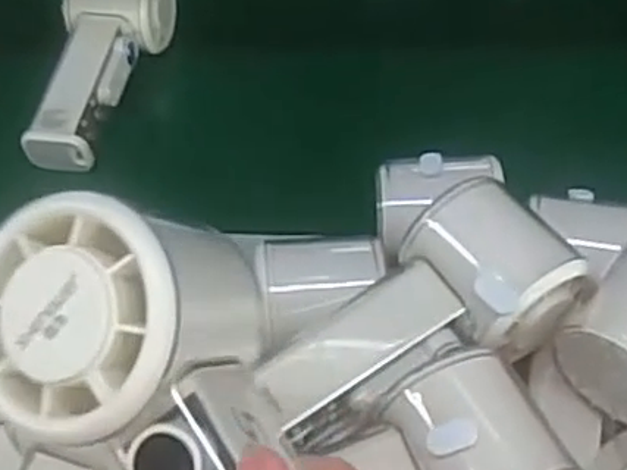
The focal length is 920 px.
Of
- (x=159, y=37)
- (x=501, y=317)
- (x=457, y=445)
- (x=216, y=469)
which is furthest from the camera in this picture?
(x=159, y=37)

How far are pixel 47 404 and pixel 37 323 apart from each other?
19mm

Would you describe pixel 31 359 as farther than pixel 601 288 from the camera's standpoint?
No

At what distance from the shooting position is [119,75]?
0.547 metres

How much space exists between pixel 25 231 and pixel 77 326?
0.096 ft

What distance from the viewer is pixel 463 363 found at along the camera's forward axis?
340 millimetres

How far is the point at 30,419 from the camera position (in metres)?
0.212

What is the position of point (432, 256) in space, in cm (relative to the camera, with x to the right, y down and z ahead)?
(4.7, 0.8, 36.9)

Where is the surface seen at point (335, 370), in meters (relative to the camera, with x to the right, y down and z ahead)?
(0.008, 0.052, 0.355)

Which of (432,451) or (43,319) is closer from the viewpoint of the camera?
(43,319)

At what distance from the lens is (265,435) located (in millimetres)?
225

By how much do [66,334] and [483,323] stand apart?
192mm

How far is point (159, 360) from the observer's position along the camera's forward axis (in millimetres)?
204

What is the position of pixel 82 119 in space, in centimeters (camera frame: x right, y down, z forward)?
(-13.4, -6.7, 52.4)

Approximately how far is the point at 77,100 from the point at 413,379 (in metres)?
0.283

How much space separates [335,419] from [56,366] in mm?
164

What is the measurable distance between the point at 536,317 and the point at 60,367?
8.27 inches

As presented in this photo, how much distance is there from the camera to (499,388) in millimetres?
344

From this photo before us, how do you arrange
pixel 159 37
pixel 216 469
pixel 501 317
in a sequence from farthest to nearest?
pixel 159 37, pixel 501 317, pixel 216 469

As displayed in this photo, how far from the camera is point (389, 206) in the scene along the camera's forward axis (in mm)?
426

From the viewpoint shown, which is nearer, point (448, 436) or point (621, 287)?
point (448, 436)

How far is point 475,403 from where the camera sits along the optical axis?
0.331 meters

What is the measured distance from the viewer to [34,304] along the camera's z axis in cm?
21.1
